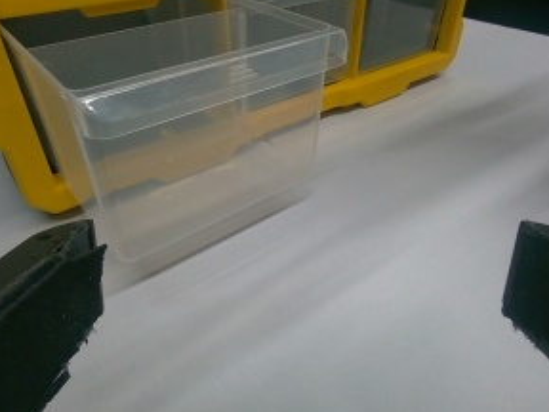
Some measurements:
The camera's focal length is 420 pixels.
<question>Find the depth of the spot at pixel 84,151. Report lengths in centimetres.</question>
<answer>The camera is 14.6 centimetres from the spot at pixel 84,151.</answer>
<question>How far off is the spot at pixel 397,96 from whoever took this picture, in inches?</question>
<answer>14.9 inches or so.</answer>
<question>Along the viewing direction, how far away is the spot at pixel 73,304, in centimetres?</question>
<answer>The depth is 7.6 centimetres.</answer>
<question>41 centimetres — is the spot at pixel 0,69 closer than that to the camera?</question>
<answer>Yes.</answer>
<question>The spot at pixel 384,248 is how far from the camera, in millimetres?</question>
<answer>The camera is 225 millimetres from the spot at pixel 384,248.</answer>
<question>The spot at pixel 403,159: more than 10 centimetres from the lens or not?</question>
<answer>Yes.</answer>
